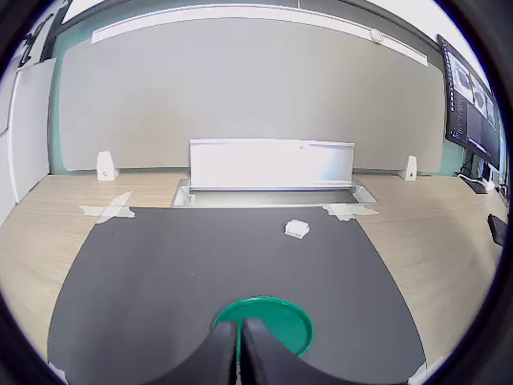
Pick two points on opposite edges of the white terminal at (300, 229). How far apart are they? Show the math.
True size ≈ 3.0 cm
Edges: (286, 225), (308, 232)
Size in the image = √((308 - 286)² + (232 - 225)²) = 23 px
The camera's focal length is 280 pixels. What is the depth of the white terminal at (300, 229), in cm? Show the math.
Distance = focal length × true size / size in the image = 280 × 3.0 / 23 = 36.5 cm
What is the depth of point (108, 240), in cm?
30.4
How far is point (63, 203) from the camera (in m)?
0.379
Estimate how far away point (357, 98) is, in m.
0.456
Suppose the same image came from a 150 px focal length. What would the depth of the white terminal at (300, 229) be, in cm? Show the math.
Distance = focal length × true size / size in the image = 150 × 3.0 / 23 = 19.6 cm
